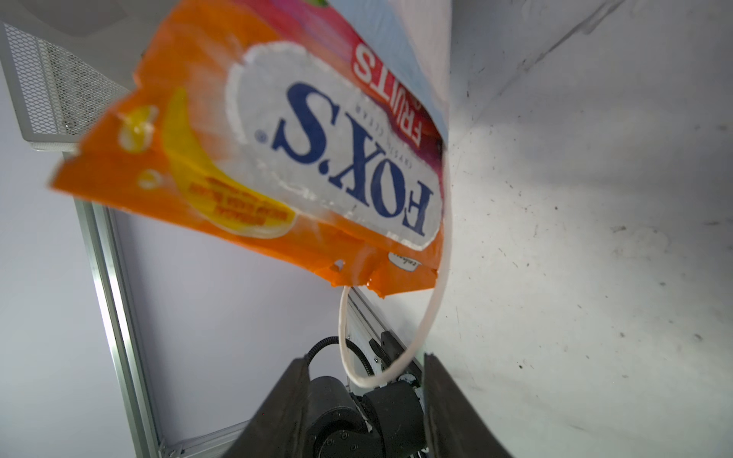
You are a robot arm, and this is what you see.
By my estimate, the spot at <493, 166> is 17.8 cm from the camera.
The camera is separated from the spot at <322, 358> by 59.2 cm.
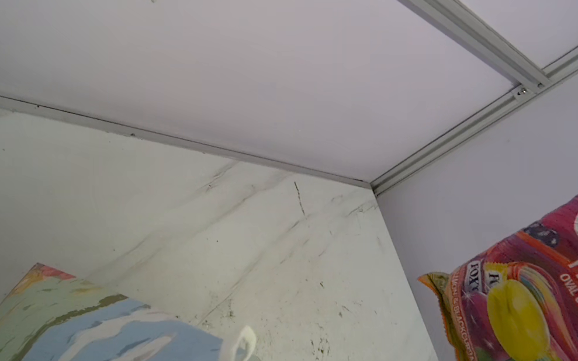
By my estimate, the spot at <141, 105> is 58.1 cm from the camera.
The camera is separated from the spot at <291, 76> by 63.1 cm.
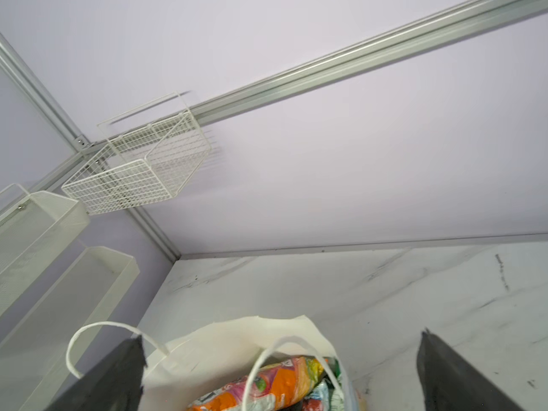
By my estimate, the spot at <283, 291> is 66.7 cm from the camera.
The camera is separated from the spot at <279, 276> by 70.2 cm.
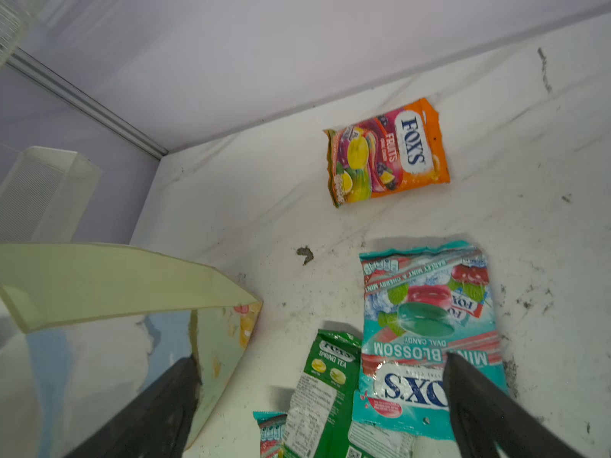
By my estimate, the spot at <361, 341> is 30.0 cm from the camera.
The camera is separated from the spot at <307, 29> by 38.9 cm.
